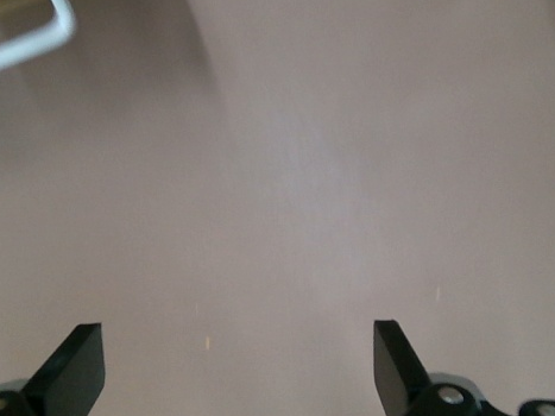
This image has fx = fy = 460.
1. Horizontal and vertical move so the jaws point at the handle located at (x=58, y=30), in cm? Answer in JSON. Positive means right and down.
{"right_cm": -18.3, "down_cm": -15.1}
2. How far in the gripper's pointing direction does the handle located at (x=58, y=30) lie beyond the fingertips, in cm? Answer in JSON.
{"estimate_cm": 28.4}
